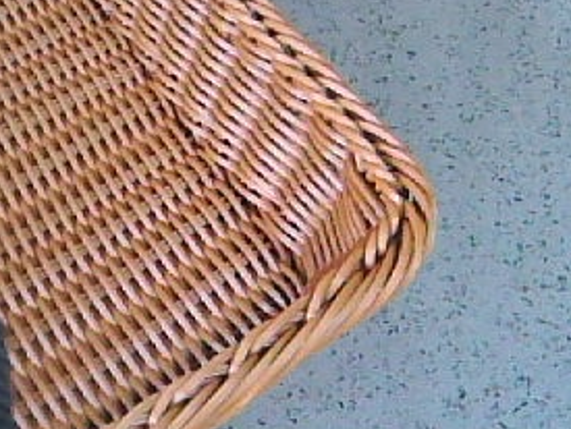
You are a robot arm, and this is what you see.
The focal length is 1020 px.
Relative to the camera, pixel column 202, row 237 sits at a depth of 0.355 m.
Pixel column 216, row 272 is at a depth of 0.348 m.
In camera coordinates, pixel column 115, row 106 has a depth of 0.395 m.
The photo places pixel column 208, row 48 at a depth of 0.366 m.
